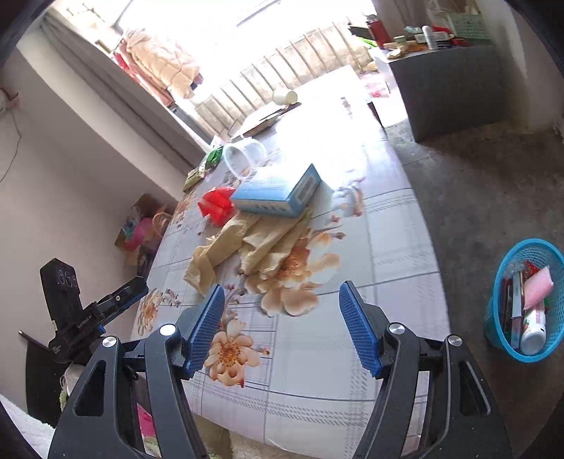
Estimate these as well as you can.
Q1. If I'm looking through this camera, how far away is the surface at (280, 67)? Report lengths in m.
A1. 1.611

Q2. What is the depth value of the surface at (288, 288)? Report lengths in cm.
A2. 21.7

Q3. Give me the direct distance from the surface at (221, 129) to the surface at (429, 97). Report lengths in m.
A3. 2.223

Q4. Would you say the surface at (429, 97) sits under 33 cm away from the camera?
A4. No.

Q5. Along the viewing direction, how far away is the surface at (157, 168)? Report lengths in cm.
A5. 116.3

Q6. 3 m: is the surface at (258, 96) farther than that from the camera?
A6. No.

